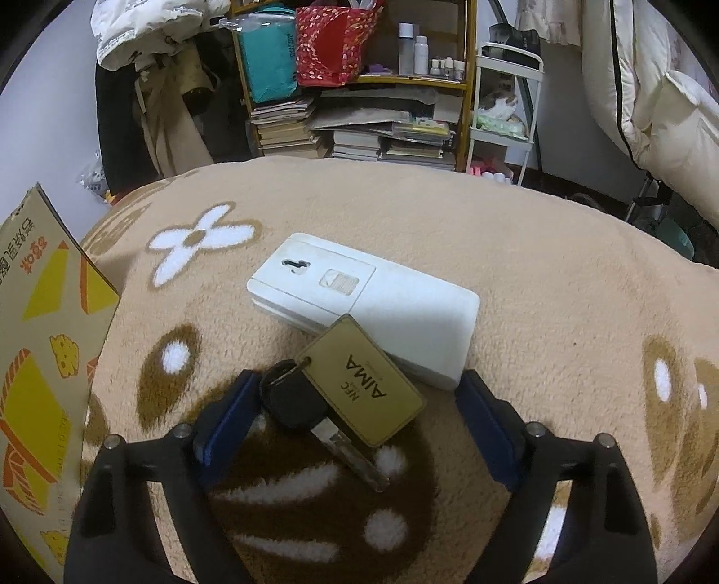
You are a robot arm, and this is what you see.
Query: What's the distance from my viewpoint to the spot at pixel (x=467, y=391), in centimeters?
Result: 9.5 centimeters
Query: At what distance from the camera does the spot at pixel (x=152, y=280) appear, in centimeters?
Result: 15.5 centimeters
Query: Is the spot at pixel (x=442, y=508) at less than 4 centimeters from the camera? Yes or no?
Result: no
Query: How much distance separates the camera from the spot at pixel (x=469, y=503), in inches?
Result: 3.1 inches
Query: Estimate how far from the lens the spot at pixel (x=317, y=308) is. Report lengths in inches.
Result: 4.7 inches
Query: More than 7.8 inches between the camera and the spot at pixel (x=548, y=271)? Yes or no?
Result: no
